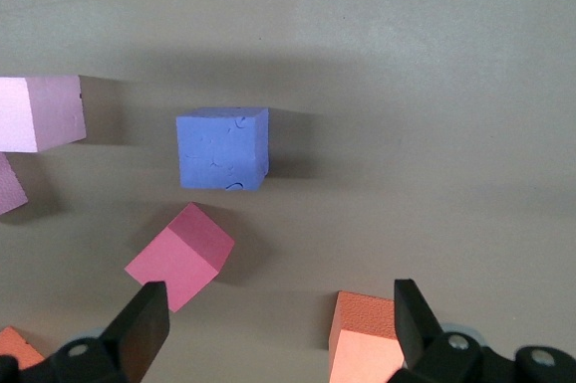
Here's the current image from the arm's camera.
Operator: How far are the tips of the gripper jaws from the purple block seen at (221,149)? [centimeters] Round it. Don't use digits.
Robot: Sixteen centimetres
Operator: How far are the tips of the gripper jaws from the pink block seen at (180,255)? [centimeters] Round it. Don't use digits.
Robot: Nineteen centimetres
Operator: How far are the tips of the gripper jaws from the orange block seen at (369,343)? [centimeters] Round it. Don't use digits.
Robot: Twenty-one centimetres
